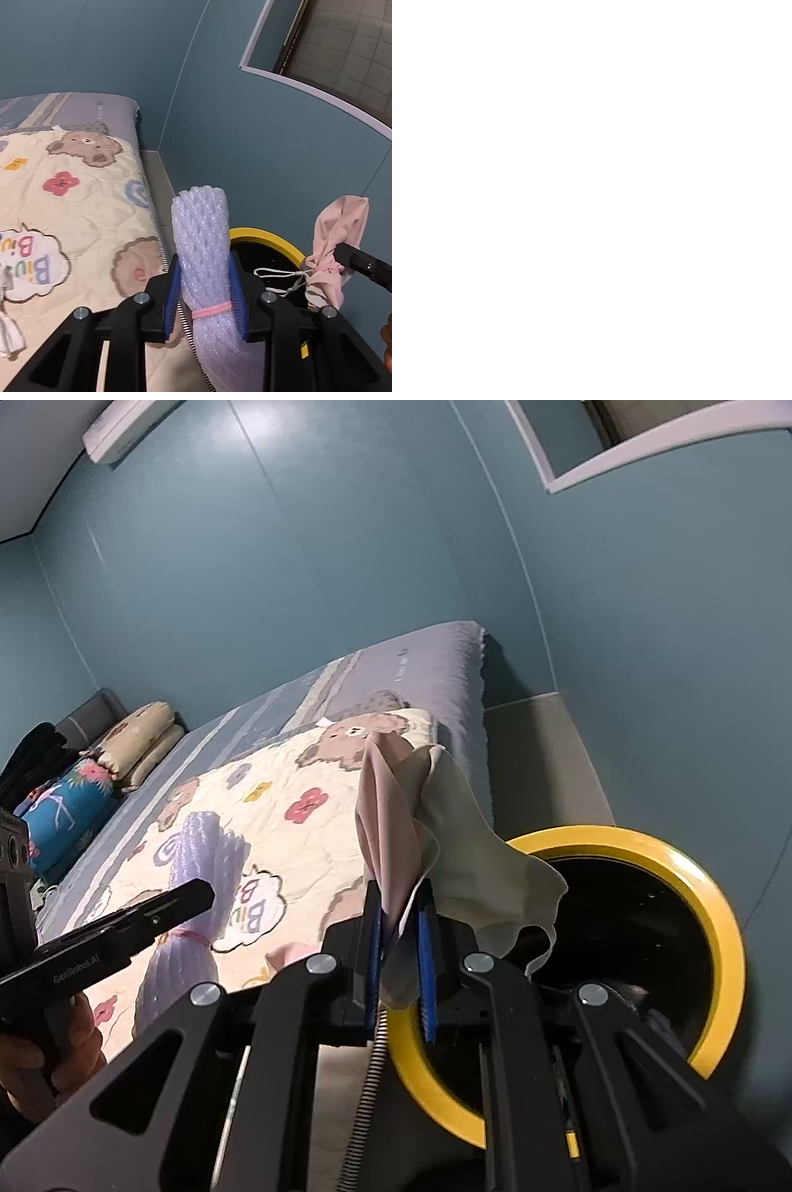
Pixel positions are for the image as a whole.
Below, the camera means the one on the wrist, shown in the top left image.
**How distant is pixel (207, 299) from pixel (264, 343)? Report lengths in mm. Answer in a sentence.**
Measured in 3D, the distance from pixel (264, 343) to pixel (207, 299) is 39mm.

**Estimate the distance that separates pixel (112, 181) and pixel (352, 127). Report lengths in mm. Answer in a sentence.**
The segment joining pixel (112, 181) and pixel (352, 127) has a length of 566mm.

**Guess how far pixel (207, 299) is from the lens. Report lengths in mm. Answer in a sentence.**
Pixel (207, 299) sits 98mm from the camera.

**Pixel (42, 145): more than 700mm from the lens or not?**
No.

